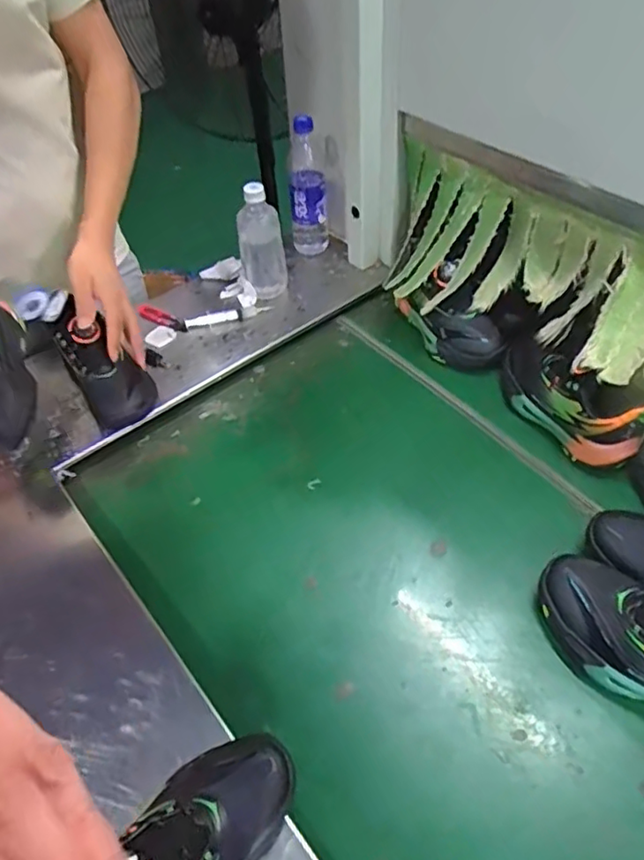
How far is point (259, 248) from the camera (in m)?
0.91
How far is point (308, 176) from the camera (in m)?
0.98
